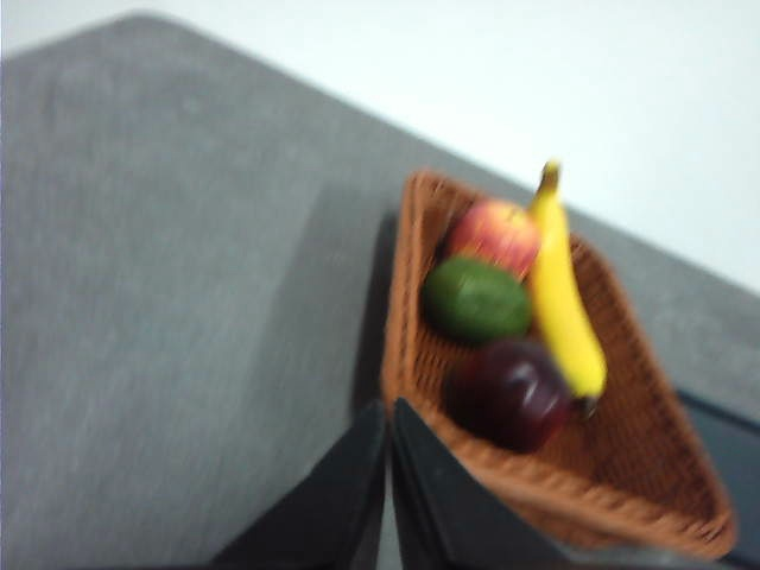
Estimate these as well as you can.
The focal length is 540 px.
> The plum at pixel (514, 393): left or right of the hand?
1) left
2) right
2
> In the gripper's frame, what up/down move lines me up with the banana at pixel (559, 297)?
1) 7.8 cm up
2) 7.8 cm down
2
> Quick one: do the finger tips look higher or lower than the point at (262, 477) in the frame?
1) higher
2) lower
1
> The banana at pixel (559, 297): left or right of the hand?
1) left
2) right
2
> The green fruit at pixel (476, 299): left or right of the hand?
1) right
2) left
1
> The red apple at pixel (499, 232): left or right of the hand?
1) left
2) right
2
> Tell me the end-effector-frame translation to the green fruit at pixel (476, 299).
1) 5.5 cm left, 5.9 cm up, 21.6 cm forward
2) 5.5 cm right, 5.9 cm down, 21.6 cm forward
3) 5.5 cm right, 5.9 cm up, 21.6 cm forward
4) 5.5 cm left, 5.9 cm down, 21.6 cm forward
2
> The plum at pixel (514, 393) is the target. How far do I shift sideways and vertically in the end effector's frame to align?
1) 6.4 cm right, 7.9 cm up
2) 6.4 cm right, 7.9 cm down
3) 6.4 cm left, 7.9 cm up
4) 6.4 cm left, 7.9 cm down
2
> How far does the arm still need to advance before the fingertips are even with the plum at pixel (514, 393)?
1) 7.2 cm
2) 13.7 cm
2
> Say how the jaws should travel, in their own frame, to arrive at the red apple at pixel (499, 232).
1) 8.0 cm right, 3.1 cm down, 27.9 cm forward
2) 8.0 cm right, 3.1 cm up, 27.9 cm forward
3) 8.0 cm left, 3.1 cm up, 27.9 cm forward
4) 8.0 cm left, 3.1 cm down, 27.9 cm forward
1
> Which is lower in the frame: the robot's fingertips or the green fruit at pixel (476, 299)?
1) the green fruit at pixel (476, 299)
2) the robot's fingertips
2
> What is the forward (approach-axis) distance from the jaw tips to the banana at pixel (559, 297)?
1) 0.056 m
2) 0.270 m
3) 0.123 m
2
